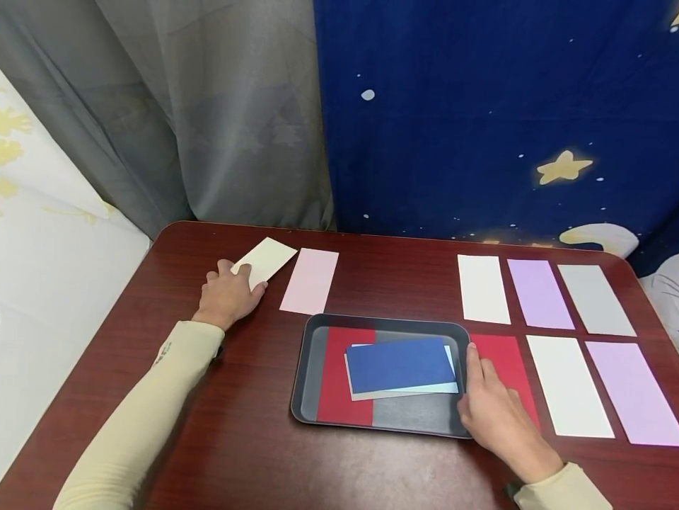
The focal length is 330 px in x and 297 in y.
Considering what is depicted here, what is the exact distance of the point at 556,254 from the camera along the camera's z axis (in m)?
0.684

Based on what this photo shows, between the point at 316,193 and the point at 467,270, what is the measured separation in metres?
0.342

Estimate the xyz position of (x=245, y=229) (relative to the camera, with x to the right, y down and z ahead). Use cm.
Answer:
(-20.7, -6.3, 73.7)

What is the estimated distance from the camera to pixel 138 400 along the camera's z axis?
398 millimetres

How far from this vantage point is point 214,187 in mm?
663

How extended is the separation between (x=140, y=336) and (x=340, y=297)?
351 mm

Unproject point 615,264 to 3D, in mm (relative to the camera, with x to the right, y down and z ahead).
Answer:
(543, 21, 661)

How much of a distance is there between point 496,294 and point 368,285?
0.788 ft

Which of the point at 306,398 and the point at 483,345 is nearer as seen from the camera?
the point at 306,398

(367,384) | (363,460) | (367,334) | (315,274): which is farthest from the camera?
(315,274)

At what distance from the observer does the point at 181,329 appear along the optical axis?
1.515ft

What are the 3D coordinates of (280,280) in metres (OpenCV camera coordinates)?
(-0.114, 0.054, 0.646)

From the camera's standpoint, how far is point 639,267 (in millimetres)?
661

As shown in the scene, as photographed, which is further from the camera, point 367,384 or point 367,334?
point 367,334

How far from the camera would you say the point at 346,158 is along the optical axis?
0.558 m

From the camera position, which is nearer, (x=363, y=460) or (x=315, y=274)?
(x=363, y=460)

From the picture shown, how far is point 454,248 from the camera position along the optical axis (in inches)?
27.66

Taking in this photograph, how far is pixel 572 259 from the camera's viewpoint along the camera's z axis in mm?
677

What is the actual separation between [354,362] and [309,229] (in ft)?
1.103

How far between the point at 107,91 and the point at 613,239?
993 mm

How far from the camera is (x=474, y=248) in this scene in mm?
701

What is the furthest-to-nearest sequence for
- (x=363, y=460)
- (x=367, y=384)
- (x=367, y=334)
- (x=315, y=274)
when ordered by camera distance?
1. (x=315, y=274)
2. (x=367, y=334)
3. (x=367, y=384)
4. (x=363, y=460)

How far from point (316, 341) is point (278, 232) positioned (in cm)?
28.8
